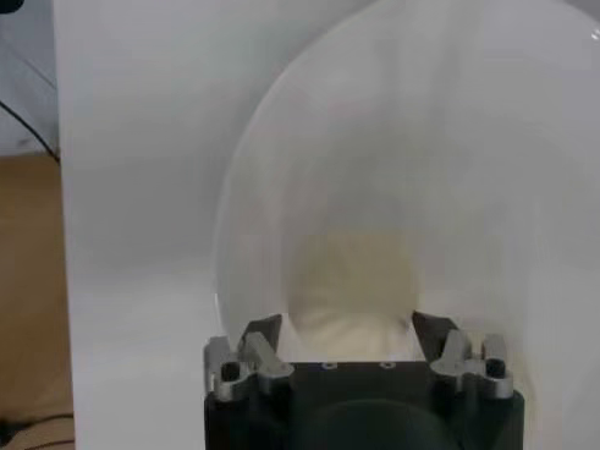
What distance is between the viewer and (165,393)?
0.25 meters

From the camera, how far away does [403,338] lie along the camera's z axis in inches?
9.38

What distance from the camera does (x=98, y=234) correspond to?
0.780 feet

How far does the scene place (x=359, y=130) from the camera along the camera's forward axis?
9.33 inches

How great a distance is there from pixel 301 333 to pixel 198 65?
16.6cm

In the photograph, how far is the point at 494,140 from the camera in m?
0.24

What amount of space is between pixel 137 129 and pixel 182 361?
0.453 feet

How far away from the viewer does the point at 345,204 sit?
0.792 ft

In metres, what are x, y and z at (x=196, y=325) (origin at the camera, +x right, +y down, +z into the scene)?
(-0.062, 0.060, 0.245)

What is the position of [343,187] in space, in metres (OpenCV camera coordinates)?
(0.027, -0.022, 0.241)

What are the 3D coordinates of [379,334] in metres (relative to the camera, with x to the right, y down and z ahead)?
(0.048, 0.066, 0.238)

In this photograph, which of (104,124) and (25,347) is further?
(25,347)

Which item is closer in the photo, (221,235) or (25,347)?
(221,235)

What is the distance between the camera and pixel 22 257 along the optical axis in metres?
0.94

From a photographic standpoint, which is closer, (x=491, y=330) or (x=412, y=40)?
(x=412, y=40)

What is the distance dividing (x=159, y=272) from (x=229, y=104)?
106mm

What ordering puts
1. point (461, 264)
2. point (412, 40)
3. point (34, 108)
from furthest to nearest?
point (34, 108), point (461, 264), point (412, 40)

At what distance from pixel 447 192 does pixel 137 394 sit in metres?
0.23

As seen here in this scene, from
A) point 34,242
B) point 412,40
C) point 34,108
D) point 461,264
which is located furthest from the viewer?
point 34,242

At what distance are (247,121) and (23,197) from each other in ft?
2.94

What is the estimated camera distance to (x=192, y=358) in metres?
0.25

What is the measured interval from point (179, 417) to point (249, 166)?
0.16 meters

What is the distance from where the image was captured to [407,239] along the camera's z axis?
0.25 metres
